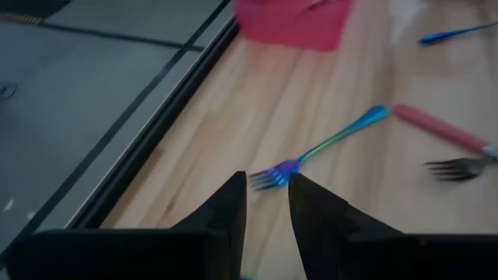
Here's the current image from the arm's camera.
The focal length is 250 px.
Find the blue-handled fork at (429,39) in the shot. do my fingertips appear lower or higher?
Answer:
In the shot, the fingertips appear lower than the blue-handled fork at (429,39).
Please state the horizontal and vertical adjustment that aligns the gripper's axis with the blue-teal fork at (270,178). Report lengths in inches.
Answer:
It's 0.4 in right and 3.1 in down.
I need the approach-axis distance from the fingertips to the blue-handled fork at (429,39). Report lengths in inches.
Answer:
Still 12.6 in.
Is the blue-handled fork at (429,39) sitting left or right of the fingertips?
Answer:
Easy: right.
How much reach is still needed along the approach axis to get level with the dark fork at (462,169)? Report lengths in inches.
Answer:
Something like 5.5 in.
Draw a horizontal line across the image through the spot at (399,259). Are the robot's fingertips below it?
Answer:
No.
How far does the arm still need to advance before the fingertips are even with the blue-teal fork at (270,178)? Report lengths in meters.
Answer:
It's 0.156 m.
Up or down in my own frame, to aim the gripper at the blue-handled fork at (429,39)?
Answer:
Move the gripper up.
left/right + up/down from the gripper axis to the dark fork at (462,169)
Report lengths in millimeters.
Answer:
Go 212 mm right and 61 mm down.
